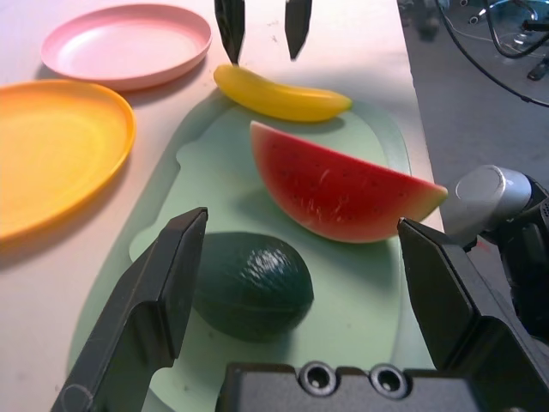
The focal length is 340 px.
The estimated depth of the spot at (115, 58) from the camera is 41.0 centimeters.
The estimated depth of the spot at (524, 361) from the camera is 6.8 centimeters.
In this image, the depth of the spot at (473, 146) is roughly 144.4 centimeters.
